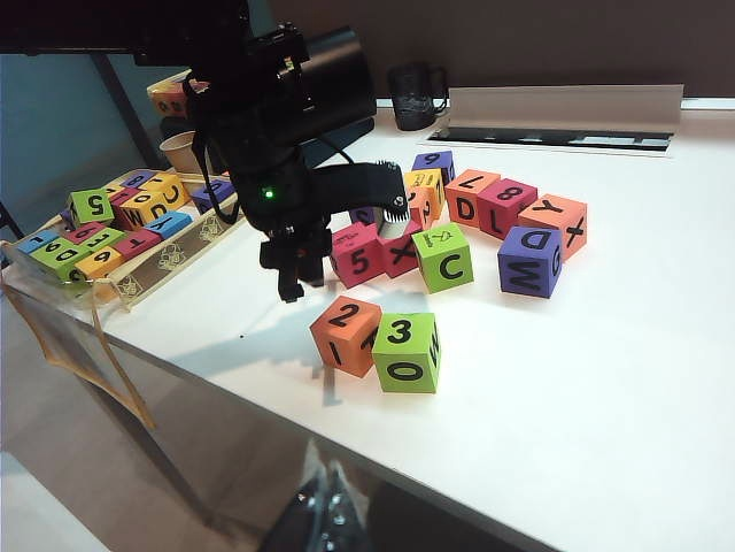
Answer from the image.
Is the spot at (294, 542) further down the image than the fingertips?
Yes.
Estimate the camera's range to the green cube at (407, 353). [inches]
Roughly 17.3 inches.
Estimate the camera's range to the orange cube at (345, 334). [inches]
Roughly 18.7 inches.
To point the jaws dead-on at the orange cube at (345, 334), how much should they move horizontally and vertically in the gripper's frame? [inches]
Left: 1.0 inches; down: 8.4 inches.
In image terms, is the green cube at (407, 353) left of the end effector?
No
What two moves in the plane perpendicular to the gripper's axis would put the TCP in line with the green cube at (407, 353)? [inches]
Right: 1.2 inches; down: 8.1 inches.
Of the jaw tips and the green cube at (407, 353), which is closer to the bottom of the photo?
The jaw tips.
